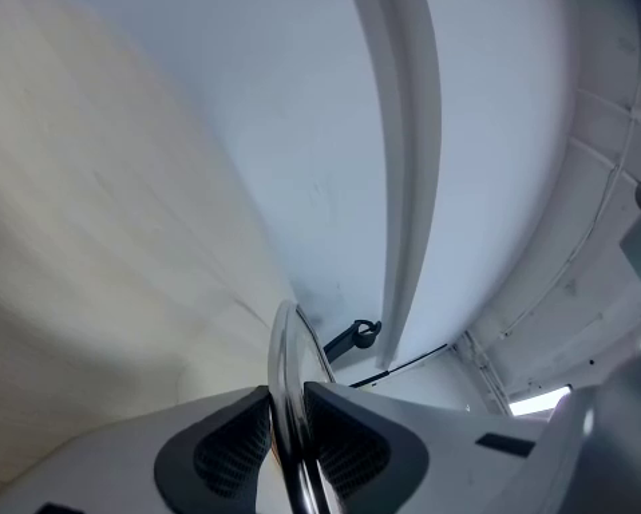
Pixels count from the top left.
- How far is the surface at (447, 399) to the surface at (422, 348)?
- About 5.8 feet apart.
- How far does the surface at (431, 267) lie from the point of view of this shot?
- 4.0 feet from the camera.
- Let me know the depth of the surface at (208, 204).
- The depth is 0.9 feet.
